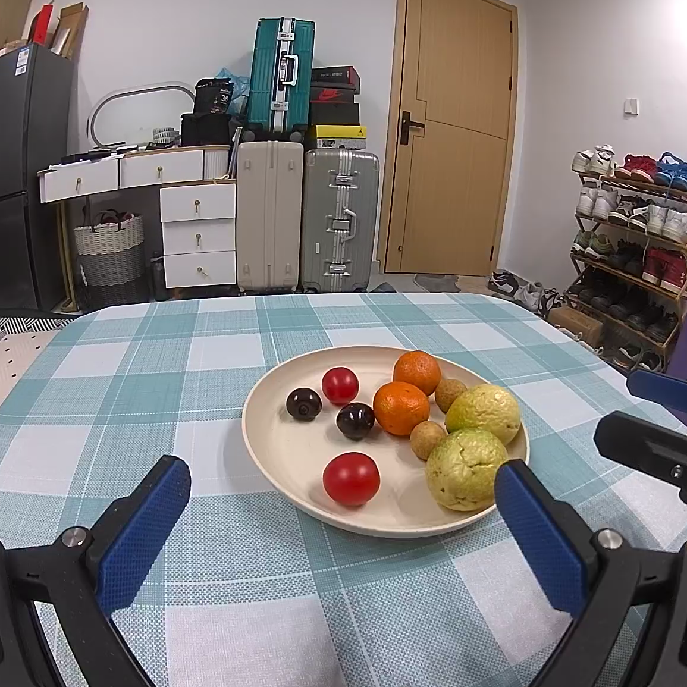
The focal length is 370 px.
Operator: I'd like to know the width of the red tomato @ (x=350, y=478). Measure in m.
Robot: 0.037 m.
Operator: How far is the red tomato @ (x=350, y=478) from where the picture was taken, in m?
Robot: 0.219 m.
